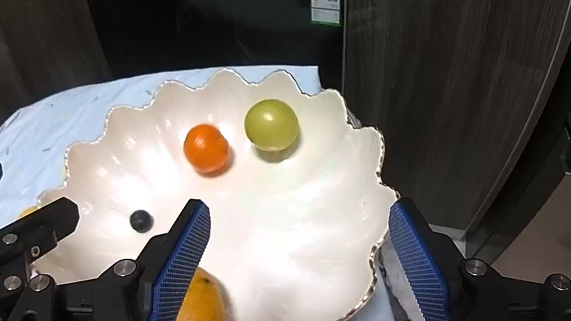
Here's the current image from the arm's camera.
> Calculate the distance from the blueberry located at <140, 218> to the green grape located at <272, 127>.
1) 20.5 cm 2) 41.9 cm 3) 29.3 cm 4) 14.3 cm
4
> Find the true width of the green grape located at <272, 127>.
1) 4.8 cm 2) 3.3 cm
1
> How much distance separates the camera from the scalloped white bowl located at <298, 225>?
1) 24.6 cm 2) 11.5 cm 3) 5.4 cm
1
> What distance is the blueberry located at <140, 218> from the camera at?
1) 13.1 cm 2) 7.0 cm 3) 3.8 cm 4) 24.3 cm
4
